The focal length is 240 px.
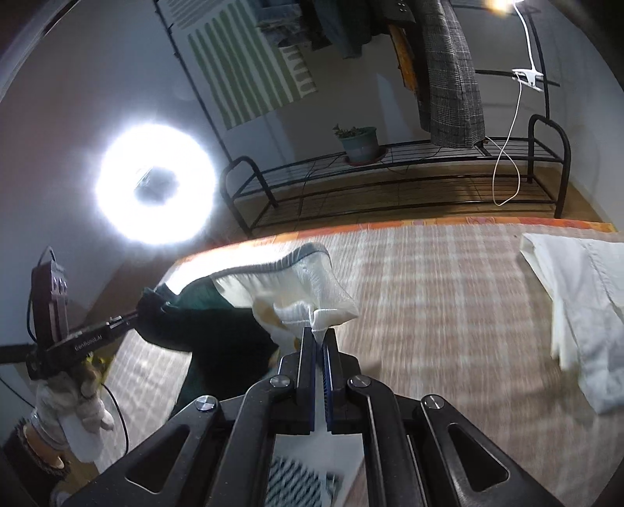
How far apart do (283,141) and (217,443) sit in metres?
1.41

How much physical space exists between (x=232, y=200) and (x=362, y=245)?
857mm

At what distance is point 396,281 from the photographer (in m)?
0.28

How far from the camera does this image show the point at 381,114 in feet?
3.19

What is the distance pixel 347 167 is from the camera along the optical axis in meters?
0.88

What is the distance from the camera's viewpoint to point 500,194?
77.2 cm

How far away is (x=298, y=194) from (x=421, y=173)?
671 millimetres

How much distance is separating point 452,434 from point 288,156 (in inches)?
56.52

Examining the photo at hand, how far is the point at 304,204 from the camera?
118.6 cm

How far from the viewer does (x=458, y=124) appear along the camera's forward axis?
0.46 metres

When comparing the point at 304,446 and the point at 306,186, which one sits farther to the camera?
the point at 306,186

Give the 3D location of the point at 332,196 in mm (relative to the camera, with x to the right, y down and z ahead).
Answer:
(87, -362, 1154)

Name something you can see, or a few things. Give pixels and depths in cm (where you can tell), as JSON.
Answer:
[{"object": "plant pot", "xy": [359, 142], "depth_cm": 76.5}, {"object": "white cloth", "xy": [585, 304]}, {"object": "black wire rack", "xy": [390, 175]}]

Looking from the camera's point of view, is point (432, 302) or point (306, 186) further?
point (306, 186)

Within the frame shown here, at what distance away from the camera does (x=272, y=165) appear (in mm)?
1350

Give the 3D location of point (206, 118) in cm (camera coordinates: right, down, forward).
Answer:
(-48.3, -67.0, 83.5)

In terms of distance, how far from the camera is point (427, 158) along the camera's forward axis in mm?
767

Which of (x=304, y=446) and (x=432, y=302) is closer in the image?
(x=304, y=446)
